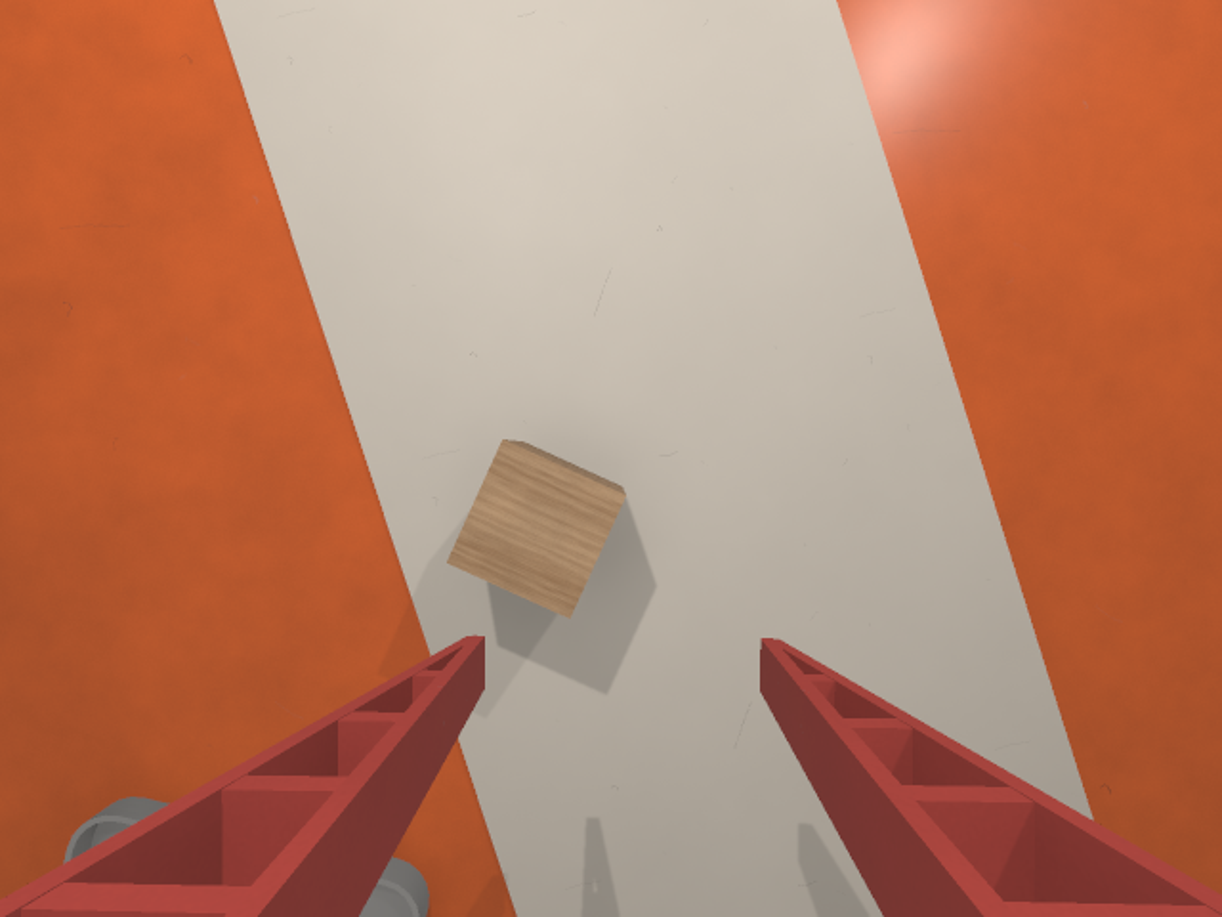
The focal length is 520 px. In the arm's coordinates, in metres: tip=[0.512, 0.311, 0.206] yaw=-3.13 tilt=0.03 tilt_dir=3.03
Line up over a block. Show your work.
Block: at (537, 526)
Going straight down, the gripper lands at: (615, 569)
Offset right in the picture ≈ -0.031 m
Offset up in the picture ≈ 0.028 m
Picture right, in the arm's axes = (cos(yaw), sin(yaw)) = (cos(-3.13), sin(-3.13)) = (-1.000, -0.012)
Picture up, in the arm's axes = (-sin(yaw), cos(yaw)) = (0.012, -1.000)
Move = offset right · picture right + offset up · picture up = -0.031 · (-1.000, -0.012) + 0.028 · (0.012, -1.000) = (0.031, -0.028) m
Target = tip + move = (0.512, 0.311) + (0.031, -0.028) = (0.543, 0.283) m
Distance to move = √(0.031² + (-0.028)²) = 0.042 m
Lined up before moving (within 0.02 m)? 0.042 ≥ 0.02, so no
